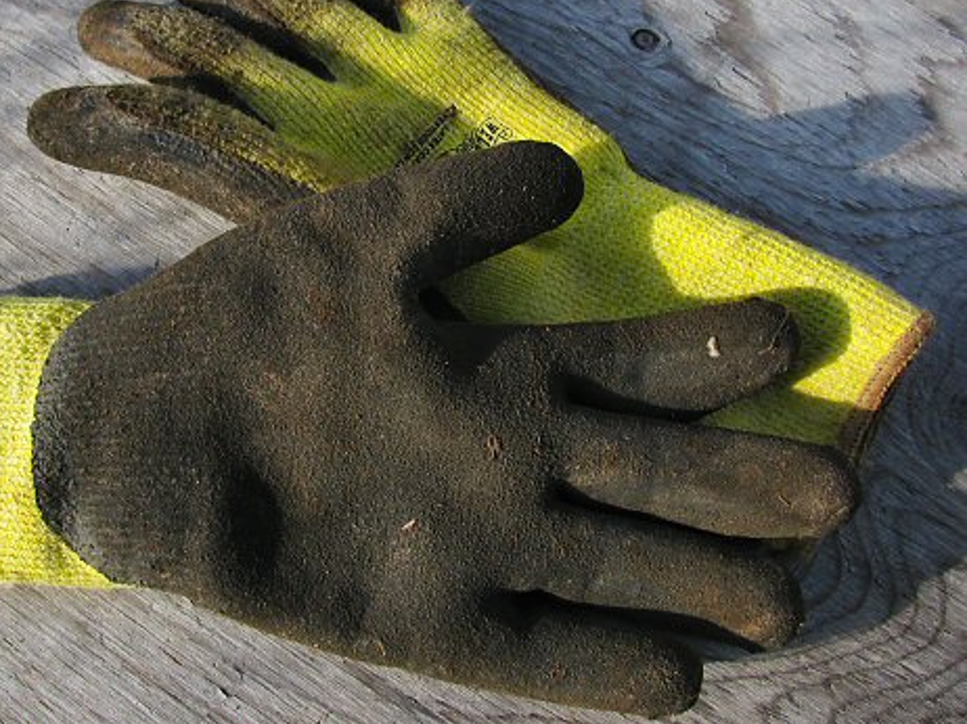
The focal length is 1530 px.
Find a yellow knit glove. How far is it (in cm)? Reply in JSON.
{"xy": [425, 116], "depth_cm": 41.1}
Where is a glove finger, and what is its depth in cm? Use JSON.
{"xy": [706, 476], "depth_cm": 36.5}
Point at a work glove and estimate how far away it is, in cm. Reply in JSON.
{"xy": [375, 444], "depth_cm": 37.0}
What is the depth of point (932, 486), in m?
0.406
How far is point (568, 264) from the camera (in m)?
0.401
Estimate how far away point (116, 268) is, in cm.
42.6
